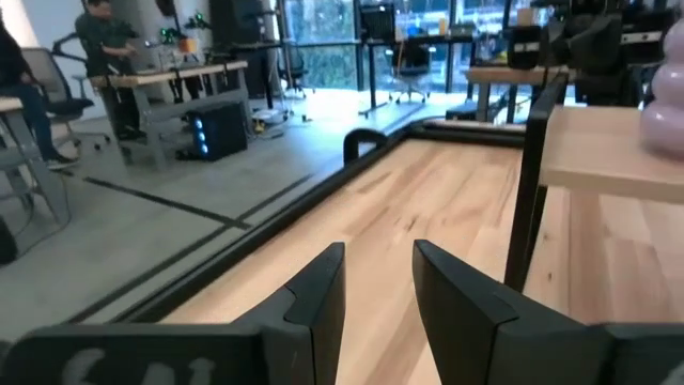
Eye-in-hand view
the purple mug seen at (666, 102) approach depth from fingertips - 11.8 cm.
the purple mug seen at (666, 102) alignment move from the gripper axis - 18.3 cm right, then 3.8 cm up.
